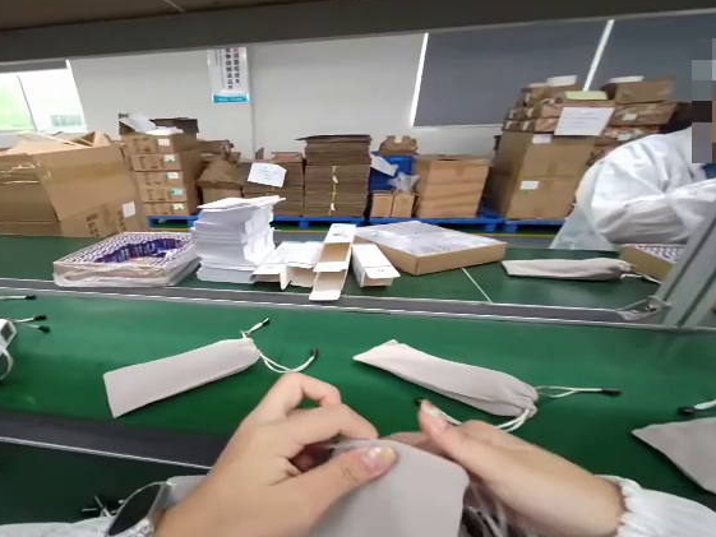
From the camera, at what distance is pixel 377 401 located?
1.454 ft

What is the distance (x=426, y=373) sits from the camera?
0.46m

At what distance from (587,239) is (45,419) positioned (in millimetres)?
1230

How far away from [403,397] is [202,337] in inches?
11.12

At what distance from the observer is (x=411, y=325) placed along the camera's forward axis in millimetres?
612

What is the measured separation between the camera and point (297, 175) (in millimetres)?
3244

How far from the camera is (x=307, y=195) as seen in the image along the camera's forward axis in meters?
3.28

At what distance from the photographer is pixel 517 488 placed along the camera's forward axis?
0.20 meters

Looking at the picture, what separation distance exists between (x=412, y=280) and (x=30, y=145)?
48.94 inches

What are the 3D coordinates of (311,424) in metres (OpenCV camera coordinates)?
(-0.023, 0.099, 0.188)

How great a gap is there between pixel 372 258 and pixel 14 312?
25.04 inches

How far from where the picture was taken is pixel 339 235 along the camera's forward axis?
0.75 meters

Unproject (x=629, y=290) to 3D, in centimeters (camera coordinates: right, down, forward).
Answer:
(44.8, 5.1, 82.0)

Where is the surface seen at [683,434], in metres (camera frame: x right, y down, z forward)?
(0.280, 0.198, 0.434)

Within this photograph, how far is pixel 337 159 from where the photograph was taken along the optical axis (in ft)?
10.53

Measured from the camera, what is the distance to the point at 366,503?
184mm
